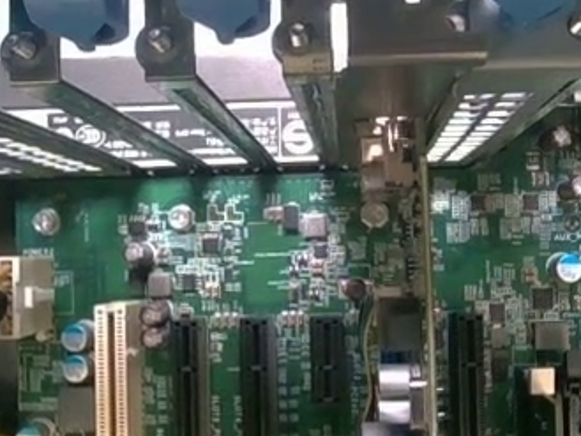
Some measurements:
Input: For the surface at (64, 23) and the surface at (371, 214), which is farther from the camera?
Output: The surface at (371, 214).
Input: What's the camera depth reading for the surface at (315, 126) in cm?
Output: About 14.5 cm.
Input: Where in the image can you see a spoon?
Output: No spoon visible.
Input: Where in the image can you see the green motherboard?
Output: (216, 265)
